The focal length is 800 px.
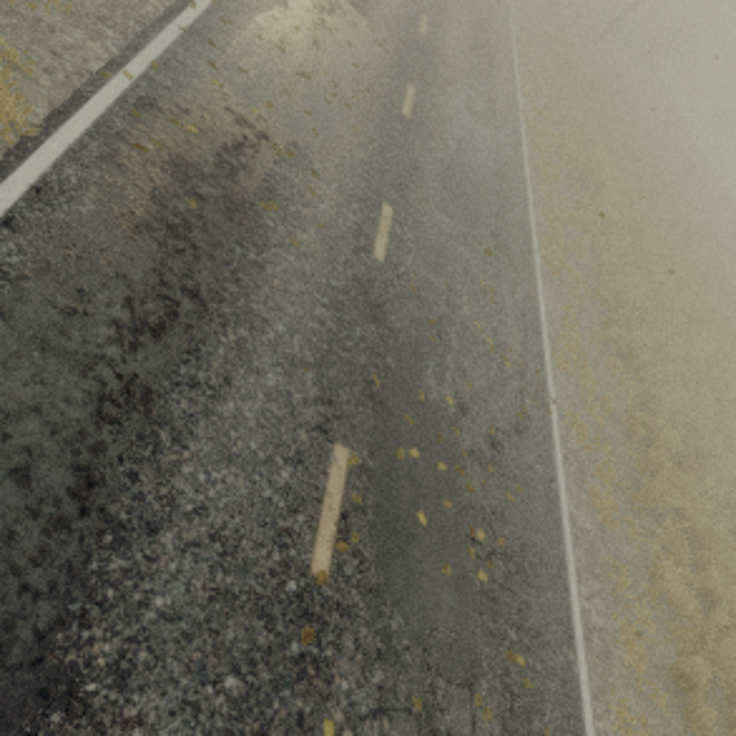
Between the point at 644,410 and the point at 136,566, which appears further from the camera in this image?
the point at 644,410

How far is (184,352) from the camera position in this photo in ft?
25.0

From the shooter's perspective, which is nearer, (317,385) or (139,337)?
(139,337)

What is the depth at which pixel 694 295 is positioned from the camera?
22579mm

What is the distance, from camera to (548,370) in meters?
12.8

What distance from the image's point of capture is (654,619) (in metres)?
10.9

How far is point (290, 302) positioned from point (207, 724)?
446cm

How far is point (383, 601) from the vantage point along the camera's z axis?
24.3ft

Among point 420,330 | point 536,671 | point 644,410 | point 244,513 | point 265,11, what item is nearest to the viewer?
point 244,513

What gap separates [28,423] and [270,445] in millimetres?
2010

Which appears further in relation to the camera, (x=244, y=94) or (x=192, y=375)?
(x=244, y=94)

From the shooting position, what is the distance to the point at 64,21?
9806mm

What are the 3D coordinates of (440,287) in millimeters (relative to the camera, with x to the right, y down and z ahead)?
(1116, -1197, 11647)

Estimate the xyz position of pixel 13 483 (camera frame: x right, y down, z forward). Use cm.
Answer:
(-226, 73, 599)

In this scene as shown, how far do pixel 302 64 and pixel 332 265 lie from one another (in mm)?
4682

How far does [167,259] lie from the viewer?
8.23 m

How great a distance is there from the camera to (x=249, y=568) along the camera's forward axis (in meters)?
6.72

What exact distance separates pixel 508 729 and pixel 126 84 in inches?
313

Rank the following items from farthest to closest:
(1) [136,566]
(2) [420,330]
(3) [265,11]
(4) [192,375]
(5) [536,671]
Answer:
(3) [265,11], (2) [420,330], (5) [536,671], (4) [192,375], (1) [136,566]

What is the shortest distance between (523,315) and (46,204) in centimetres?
780

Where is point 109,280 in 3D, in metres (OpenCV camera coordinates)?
(-2.18, -0.81, 7.61)
